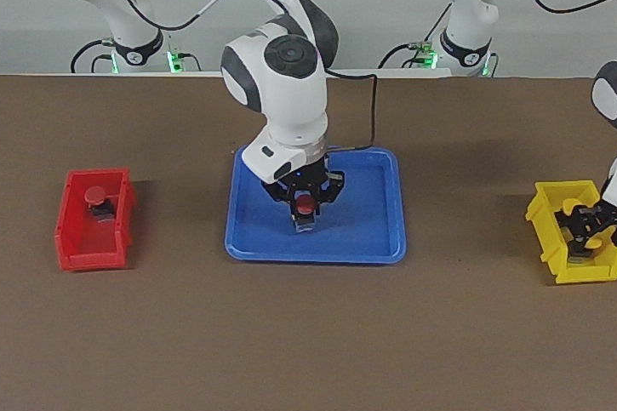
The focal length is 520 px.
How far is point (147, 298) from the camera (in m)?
0.920
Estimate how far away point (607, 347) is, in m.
0.880
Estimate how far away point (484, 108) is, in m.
1.195
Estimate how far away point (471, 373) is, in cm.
85.7
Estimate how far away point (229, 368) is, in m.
0.855
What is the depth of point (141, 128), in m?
1.144
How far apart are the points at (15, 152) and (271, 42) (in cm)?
72.0
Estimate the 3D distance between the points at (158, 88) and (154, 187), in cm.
27.8
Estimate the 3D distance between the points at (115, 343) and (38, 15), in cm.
139.4
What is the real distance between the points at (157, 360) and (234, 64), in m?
0.499
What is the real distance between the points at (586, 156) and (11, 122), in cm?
125.1
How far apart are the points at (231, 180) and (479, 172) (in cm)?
51.4
